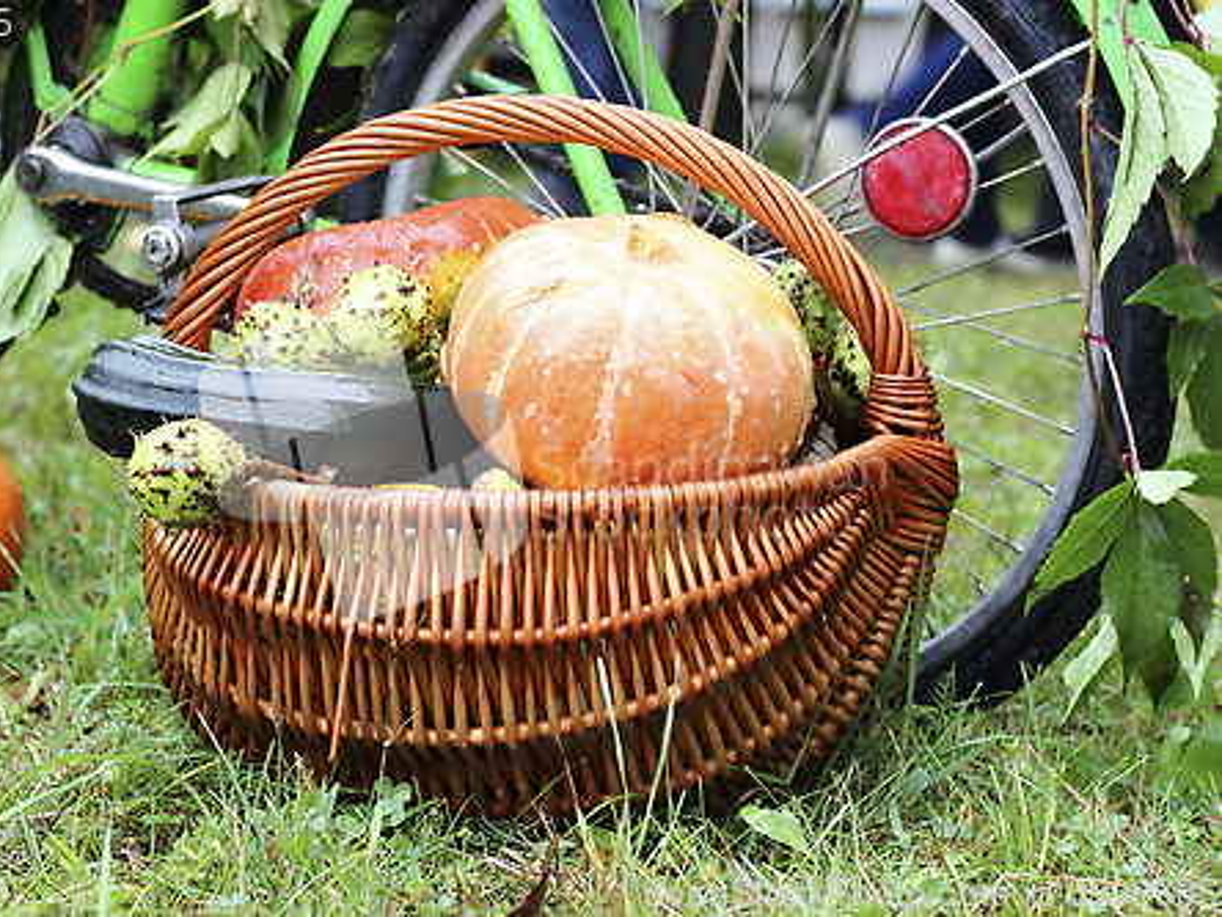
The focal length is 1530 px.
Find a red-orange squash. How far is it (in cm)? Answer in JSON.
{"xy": [628, 356], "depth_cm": 83.3}
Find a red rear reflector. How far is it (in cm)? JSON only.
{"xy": [920, 180], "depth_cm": 94.4}
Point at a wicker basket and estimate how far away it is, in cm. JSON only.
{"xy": [557, 571], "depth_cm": 77.6}
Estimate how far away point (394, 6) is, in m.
1.148
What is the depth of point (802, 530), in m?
0.801
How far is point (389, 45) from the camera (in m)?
1.118
